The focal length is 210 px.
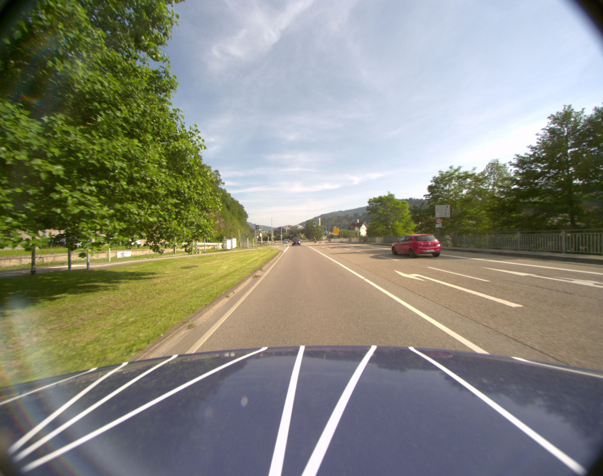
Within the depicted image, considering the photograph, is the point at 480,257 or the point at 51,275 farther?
the point at 480,257

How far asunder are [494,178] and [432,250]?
19.5 metres

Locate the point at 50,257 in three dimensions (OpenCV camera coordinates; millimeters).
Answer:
(-23215, 1587, 19504)

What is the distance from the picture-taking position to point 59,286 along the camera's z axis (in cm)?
866

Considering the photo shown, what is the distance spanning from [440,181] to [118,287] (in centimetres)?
3390

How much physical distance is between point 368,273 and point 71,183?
9429mm

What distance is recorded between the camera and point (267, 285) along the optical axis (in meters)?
7.89

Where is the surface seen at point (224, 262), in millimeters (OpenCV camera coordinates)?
(-6100, 1692, 16441)

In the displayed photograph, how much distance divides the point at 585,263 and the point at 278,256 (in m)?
18.6

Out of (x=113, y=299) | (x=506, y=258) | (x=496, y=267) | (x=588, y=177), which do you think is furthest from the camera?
(x=588, y=177)

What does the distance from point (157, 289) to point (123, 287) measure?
1.87m

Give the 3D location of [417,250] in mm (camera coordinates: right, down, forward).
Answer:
(6765, 619, 12424)

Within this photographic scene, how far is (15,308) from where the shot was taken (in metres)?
5.75

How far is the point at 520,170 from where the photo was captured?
64.0 feet

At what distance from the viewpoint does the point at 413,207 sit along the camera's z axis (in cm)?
3121

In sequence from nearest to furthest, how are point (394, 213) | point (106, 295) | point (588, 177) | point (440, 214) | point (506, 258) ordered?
1. point (106, 295)
2. point (506, 258)
3. point (588, 177)
4. point (440, 214)
5. point (394, 213)

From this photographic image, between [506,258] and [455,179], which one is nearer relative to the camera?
[506,258]

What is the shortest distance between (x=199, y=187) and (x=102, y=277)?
26.6ft

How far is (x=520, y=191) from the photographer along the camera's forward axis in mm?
18086

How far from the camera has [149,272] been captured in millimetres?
11854

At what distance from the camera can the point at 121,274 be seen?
36.7ft

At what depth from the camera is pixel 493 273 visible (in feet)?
26.6

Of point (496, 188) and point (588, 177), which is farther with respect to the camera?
point (496, 188)
